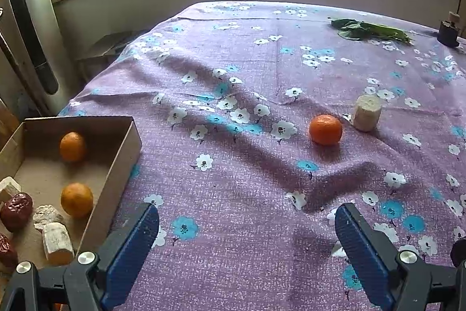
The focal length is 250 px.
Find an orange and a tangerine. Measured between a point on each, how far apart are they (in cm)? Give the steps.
Orange: at (325, 129), depth ~ 24.2 cm
Tangerine: at (71, 145), depth ~ 22.9 cm
Difference across the image ~ 27.7 cm
Depth difference = 24.2 - 22.9 = 1.3 cm
Straight-line distance = sqrt(difference across the image**2 + depth difference**2) = sqrt(27.7**2 + 1.3**2) = 27.7 cm
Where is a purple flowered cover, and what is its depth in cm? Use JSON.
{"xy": [244, 295], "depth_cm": 15.5}
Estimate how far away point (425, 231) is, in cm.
17.1
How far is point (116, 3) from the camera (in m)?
1.311
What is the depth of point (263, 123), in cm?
28.3
